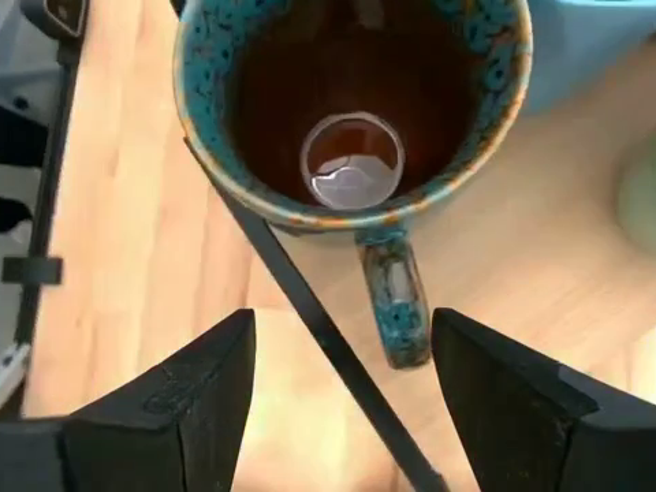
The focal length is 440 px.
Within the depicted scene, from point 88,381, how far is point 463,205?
349mm

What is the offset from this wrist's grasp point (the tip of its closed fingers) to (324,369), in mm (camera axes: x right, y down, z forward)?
(-8, 84, 258)

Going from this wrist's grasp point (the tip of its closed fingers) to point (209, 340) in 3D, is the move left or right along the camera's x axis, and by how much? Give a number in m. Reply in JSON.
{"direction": "left", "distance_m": 0.028}

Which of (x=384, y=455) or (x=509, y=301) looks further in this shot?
(x=384, y=455)

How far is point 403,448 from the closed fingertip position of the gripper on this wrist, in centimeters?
11.0

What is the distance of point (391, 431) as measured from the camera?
19.3cm

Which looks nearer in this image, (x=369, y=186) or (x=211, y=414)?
(x=211, y=414)

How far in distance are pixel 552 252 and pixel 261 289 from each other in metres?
0.232

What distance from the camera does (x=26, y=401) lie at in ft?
1.251

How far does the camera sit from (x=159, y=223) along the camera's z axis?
39.3 centimetres

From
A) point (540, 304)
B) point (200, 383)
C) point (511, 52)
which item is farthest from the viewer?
point (540, 304)

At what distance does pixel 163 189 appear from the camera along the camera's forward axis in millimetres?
396

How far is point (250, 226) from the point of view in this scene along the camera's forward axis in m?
0.208

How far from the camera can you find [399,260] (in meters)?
0.124

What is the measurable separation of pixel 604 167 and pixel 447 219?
3.25 inches

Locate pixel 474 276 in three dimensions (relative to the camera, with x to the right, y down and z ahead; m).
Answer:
(0.073, 0.015, 0.225)

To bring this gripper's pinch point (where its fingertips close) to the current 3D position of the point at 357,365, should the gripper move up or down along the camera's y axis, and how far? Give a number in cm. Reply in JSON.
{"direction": "down", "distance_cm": 3.5}

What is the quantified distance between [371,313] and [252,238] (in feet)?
0.231

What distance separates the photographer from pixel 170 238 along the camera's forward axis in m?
0.390

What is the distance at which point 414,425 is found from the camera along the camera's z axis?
0.711 ft

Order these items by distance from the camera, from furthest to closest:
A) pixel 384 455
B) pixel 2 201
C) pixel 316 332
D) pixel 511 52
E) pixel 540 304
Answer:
pixel 2 201 > pixel 384 455 > pixel 540 304 > pixel 316 332 > pixel 511 52

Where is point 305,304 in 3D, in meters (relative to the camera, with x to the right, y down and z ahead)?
(-0.010, 0.026, 0.202)

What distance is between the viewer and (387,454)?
35.7 centimetres

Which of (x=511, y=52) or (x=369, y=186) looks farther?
(x=369, y=186)

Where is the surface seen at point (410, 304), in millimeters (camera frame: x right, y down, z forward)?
(23, 16, 125)

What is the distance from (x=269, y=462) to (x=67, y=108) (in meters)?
0.376

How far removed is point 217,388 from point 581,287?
20.7cm
